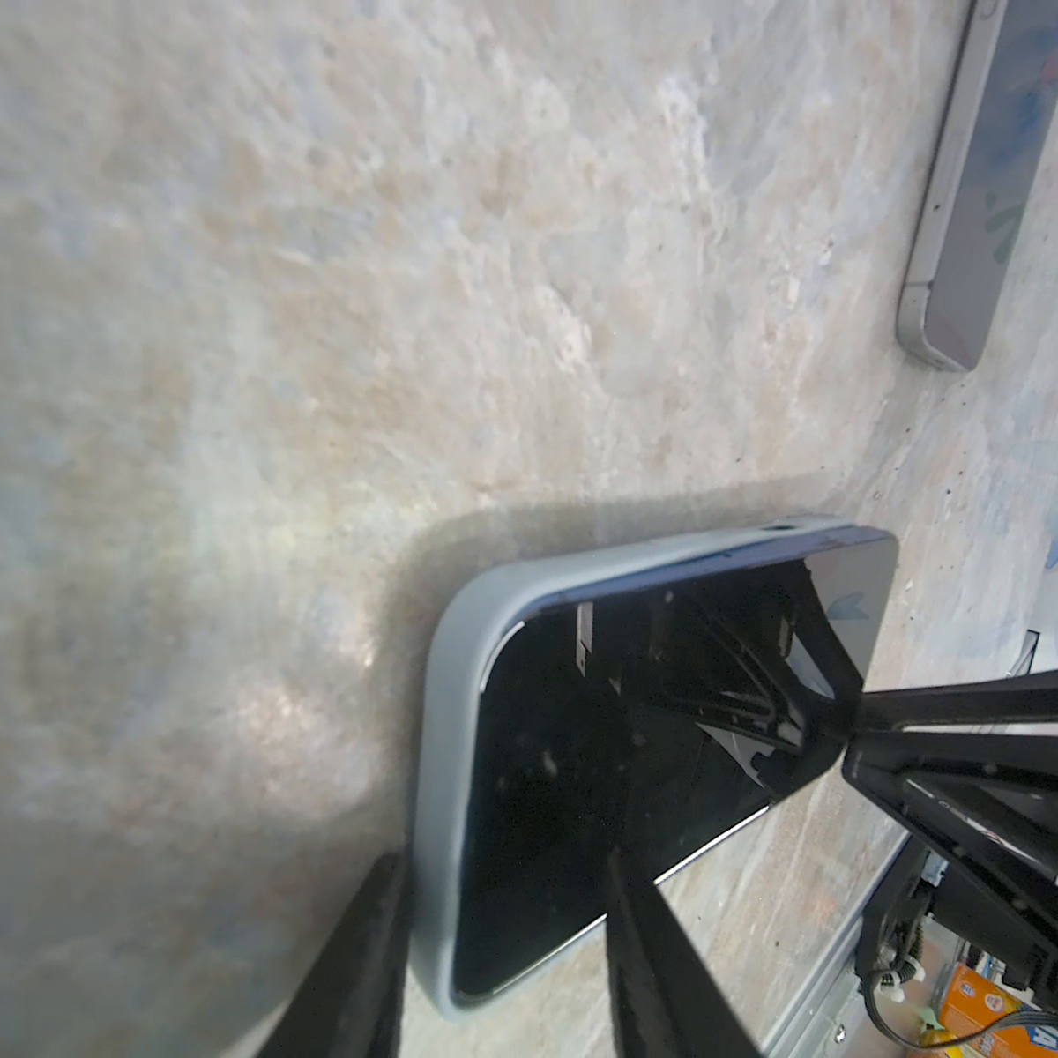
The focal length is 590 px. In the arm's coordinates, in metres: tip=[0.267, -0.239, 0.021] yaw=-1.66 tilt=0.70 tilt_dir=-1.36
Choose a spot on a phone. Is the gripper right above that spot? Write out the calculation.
Phone: pixel (542, 762)
Going straight down, the gripper lands at: (499, 883)
Gap right in the image ≈ 0.007 m
Gap up in the image ≈ 0.018 m
Image right, in the arm's axes = (cos(yaw), sin(yaw)) = (cos(-1.66), sin(-1.66)) = (-0.089, -0.996)
Image up, in the arm's axes = (-sin(yaw), cos(yaw)) = (0.996, -0.089)
Move = gap right × image right + gap up × image up = 0.007 × (-0.089, -0.996) + 0.018 × (0.996, -0.089) = (0.017, -0.009) m
New position = tip + move = (0.267, -0.239) + (0.017, -0.009) = (0.284, -0.248) m
Length of the move = √(0.017² + (-0.009)²) = 0.019 m
Lined up (within 0.02 m)? 0.019 < 0.02, so yes
